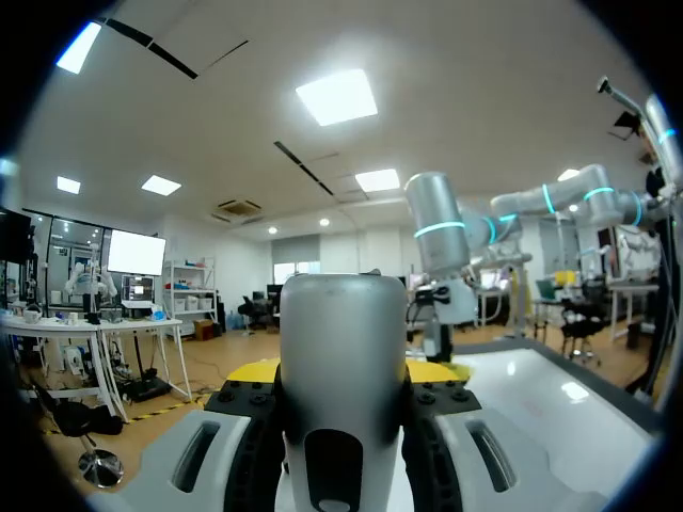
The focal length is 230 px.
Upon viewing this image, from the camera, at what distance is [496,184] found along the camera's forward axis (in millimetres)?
3136

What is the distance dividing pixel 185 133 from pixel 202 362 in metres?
2.847

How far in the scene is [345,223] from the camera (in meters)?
5.168

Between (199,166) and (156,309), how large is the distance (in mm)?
2038

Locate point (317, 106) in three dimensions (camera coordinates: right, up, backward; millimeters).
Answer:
(-260, 1400, -1635)

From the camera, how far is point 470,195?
3700 millimetres

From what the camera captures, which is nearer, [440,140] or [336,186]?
[440,140]

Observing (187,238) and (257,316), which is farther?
(257,316)

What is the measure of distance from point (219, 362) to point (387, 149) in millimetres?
3559

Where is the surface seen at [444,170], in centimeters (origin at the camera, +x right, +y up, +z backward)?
(145.1, 140.0, -293.7)

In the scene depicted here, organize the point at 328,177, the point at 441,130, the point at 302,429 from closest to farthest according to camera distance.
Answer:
the point at 302,429 → the point at 441,130 → the point at 328,177

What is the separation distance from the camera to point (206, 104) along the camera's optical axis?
1395 mm

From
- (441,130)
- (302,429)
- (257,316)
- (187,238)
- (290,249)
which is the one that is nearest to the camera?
(302,429)

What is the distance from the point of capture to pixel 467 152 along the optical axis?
239.3cm

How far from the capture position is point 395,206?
431.5 cm

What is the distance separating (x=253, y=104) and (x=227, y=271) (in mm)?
4171

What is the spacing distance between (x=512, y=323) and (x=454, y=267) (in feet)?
7.239

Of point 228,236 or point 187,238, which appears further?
point 228,236

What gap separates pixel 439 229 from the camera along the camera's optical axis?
1.207 ft

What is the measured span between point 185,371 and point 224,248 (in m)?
4.004

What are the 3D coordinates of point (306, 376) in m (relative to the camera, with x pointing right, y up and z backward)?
(-0.014, -0.039, -0.071)

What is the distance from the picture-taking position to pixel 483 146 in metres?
2.209

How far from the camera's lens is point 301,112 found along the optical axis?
5.959ft
